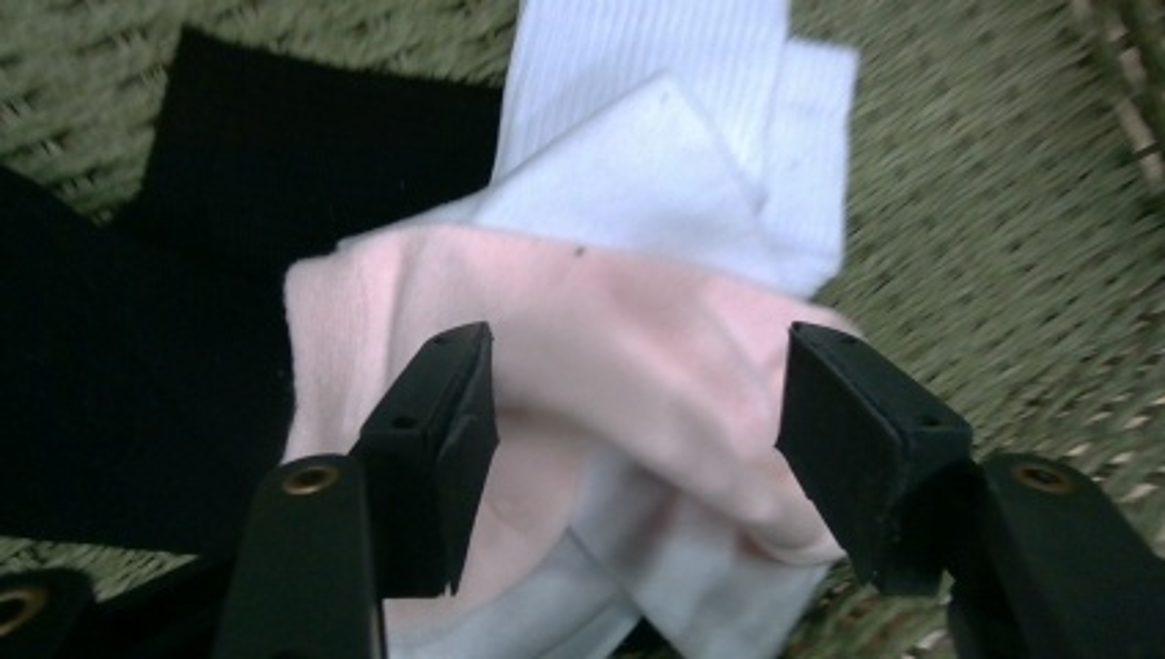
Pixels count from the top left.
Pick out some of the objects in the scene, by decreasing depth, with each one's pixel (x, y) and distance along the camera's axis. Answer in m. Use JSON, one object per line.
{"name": "white sock", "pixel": [778, 108], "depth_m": 0.170}
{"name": "white sock", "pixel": [682, 564], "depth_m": 0.144}
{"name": "white sock", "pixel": [570, 608], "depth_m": 0.138}
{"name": "pink cloth", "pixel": [677, 369], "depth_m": 0.132}
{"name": "black sock", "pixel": [146, 380], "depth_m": 0.127}

